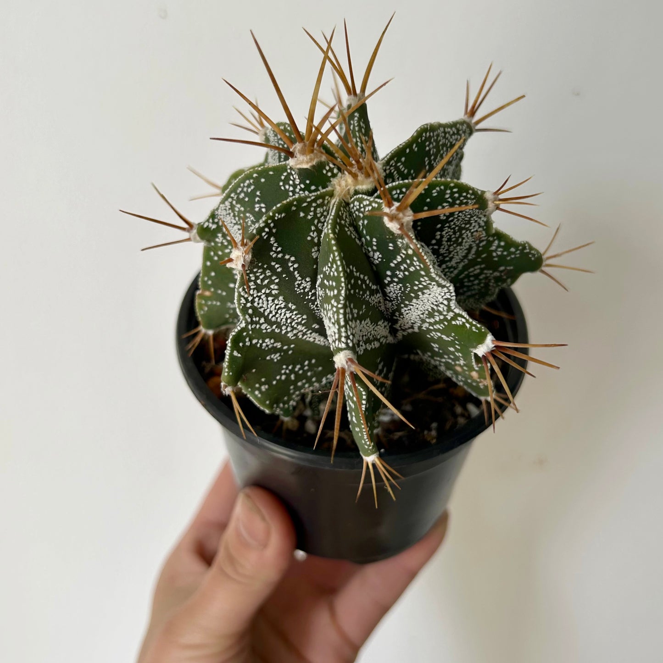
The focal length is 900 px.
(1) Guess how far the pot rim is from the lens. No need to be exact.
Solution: Judging by eye, the pot rim is 0.27 m from the camera.
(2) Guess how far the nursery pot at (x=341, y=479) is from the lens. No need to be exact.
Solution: Judging by eye, the nursery pot at (x=341, y=479) is 0.27 m from the camera.
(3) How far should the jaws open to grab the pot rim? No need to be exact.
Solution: To grasp the pot rim, the gripper must open about 0.10 m.
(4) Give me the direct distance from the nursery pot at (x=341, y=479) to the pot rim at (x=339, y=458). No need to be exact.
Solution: The distance of the nursery pot at (x=341, y=479) from the pot rim at (x=339, y=458) is about 0.01 m.
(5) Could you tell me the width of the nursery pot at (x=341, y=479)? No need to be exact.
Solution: In reality, the nursery pot at (x=341, y=479) is 0.10 m wide.
